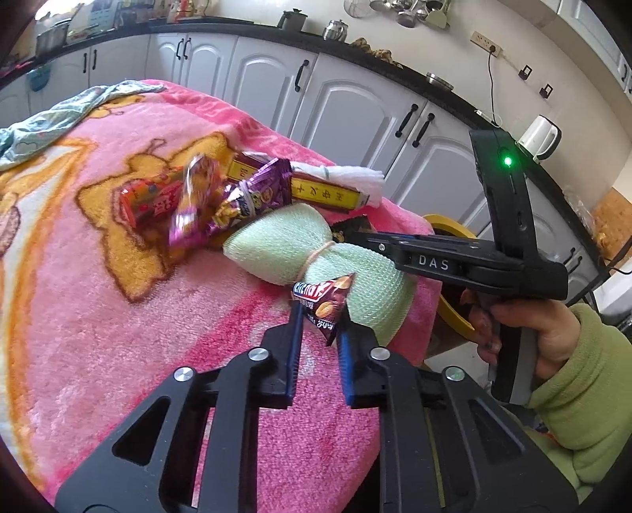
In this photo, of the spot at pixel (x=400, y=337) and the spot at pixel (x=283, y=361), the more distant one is the spot at pixel (x=400, y=337).
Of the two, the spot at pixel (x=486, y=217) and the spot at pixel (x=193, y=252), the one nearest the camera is the spot at pixel (x=193, y=252).
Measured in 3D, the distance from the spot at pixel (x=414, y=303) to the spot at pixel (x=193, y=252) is 7.7 inches.
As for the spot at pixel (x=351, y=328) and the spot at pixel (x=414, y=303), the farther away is the spot at pixel (x=414, y=303).
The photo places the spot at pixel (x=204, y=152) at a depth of 9.5 inches.
